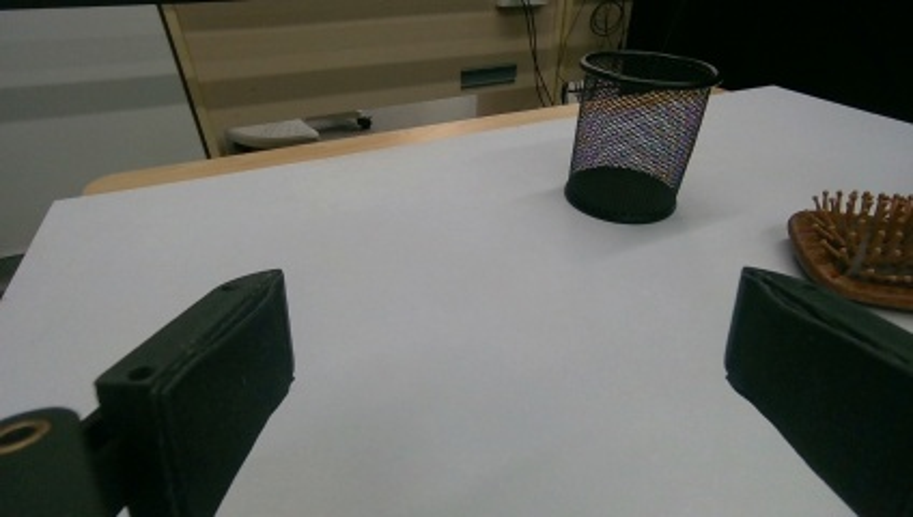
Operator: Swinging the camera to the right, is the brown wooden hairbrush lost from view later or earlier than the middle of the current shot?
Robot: later
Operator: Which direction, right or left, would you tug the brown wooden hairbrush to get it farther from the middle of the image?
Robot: right
